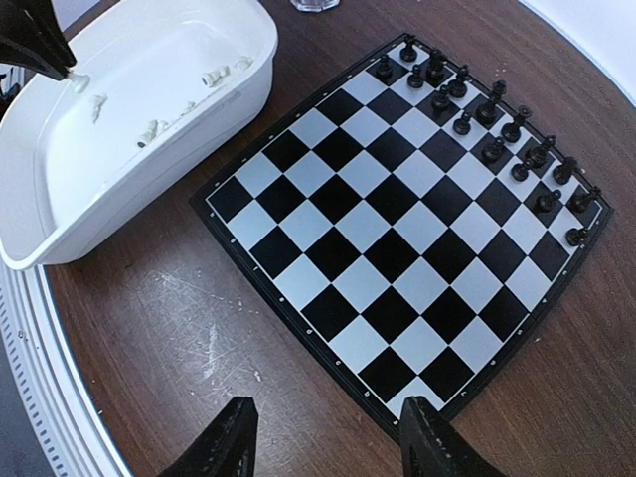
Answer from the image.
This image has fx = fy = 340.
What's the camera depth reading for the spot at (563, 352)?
22.5 cm
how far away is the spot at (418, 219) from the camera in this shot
25.4 cm
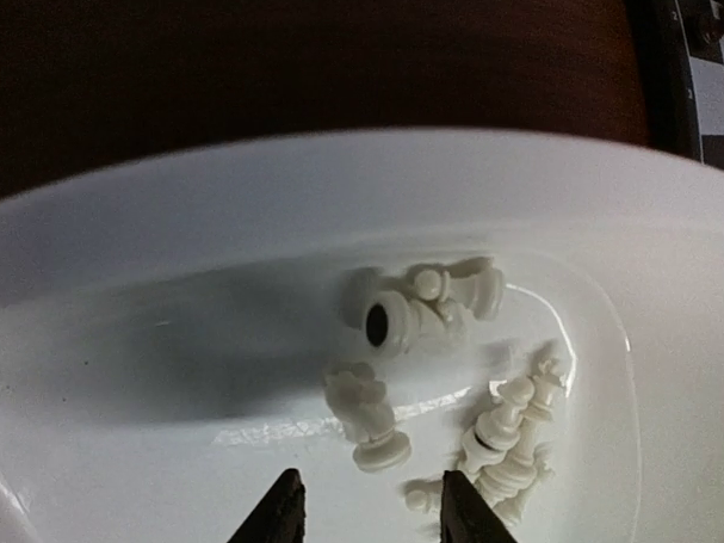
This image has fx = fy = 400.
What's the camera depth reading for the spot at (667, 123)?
11.4 cm
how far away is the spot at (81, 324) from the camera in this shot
9.3 cm
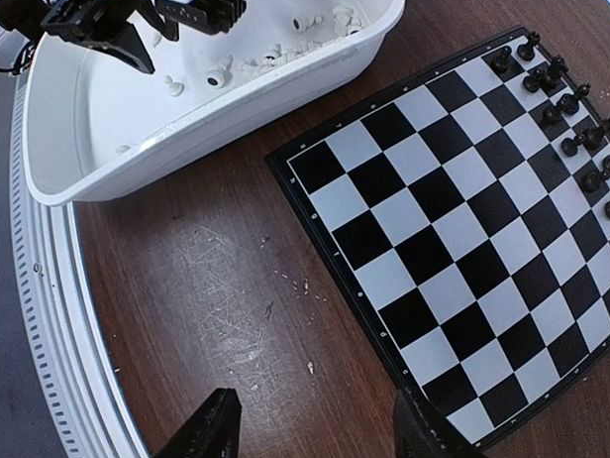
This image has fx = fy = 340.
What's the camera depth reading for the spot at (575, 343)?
18.6 cm
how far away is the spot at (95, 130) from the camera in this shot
31.2 cm
